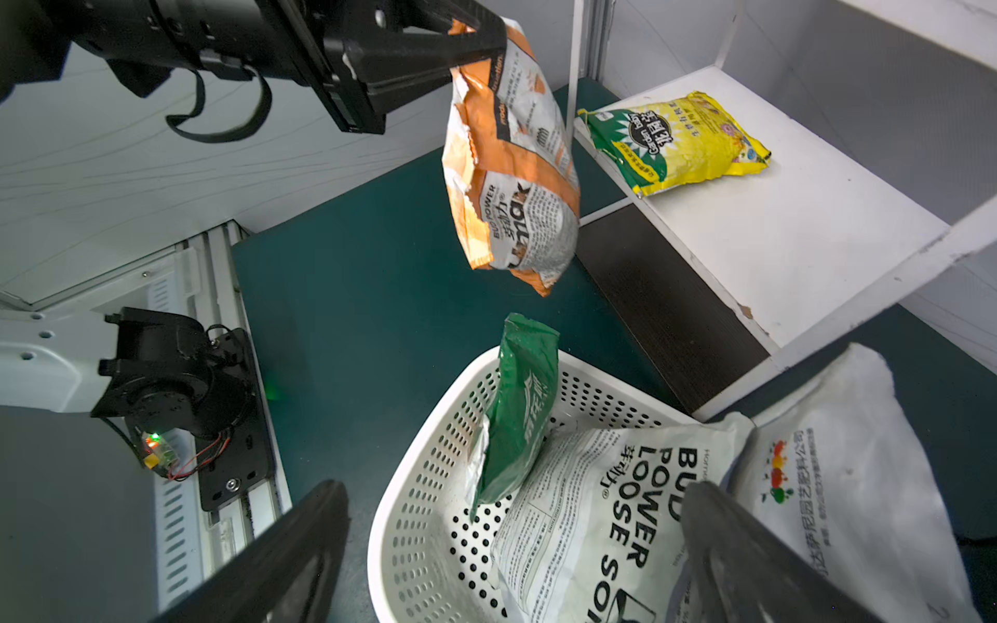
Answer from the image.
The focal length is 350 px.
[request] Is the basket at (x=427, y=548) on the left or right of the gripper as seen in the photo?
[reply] left
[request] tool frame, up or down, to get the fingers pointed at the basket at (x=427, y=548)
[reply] down
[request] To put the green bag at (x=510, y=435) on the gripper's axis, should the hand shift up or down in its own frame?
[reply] down
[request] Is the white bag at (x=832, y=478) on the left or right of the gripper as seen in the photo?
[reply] right
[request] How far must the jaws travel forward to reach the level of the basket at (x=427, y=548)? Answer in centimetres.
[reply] 14.0 centimetres
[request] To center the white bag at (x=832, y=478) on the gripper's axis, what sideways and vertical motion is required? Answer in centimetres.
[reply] 15.1 centimetres to the right, then 5.2 centimetres down
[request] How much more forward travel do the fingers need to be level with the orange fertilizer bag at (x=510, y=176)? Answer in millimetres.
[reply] 138 millimetres
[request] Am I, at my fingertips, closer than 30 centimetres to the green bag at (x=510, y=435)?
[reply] yes
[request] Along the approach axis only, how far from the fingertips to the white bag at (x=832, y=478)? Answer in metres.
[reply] 0.051 metres
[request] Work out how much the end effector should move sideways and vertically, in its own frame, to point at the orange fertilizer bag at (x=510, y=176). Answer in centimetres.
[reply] 0.1 centimetres to the right, then 6.2 centimetres up
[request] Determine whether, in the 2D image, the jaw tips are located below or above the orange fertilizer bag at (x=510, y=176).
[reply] below
